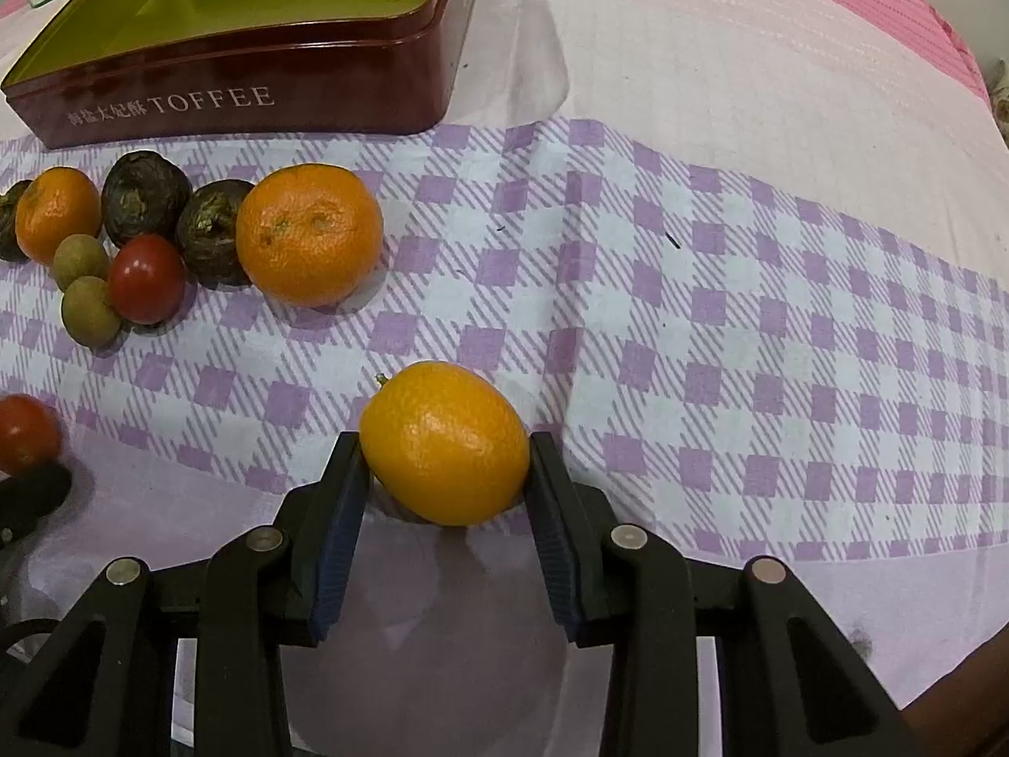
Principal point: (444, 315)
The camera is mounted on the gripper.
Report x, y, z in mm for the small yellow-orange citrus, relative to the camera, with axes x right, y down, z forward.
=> [-1, 25, 99]
